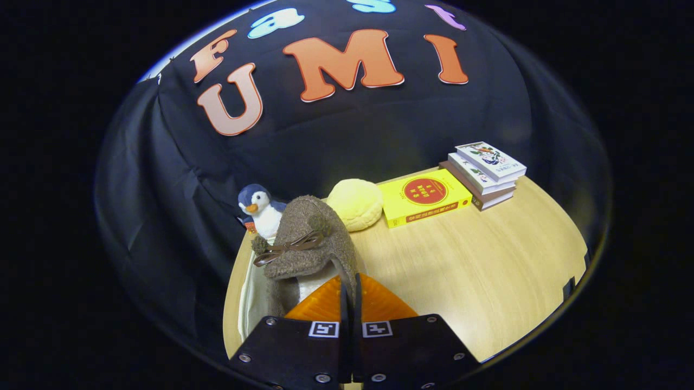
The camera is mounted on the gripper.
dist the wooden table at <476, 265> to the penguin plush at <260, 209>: 58.7 cm.
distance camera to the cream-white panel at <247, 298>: 20.1 cm.
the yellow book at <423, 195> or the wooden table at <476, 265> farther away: The yellow book.
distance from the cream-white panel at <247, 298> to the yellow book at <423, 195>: 50.2 cm.
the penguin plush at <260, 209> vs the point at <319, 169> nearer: The penguin plush at <260, 209>.
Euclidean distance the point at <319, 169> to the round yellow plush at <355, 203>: 32.2 cm.
